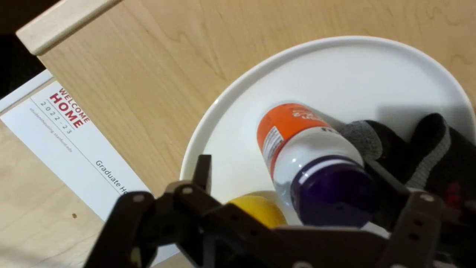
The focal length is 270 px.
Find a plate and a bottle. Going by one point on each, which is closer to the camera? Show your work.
Plate: at (362, 77), depth ≈ 21.7 cm
Bottle: at (324, 184), depth ≈ 13.2 cm
Depths: 13.2 < 21.7
Answer: bottle
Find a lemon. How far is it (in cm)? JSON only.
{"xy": [257, 206], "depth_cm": 21.4}
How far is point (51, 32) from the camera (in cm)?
19.0
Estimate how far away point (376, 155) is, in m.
0.21
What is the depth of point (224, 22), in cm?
20.0
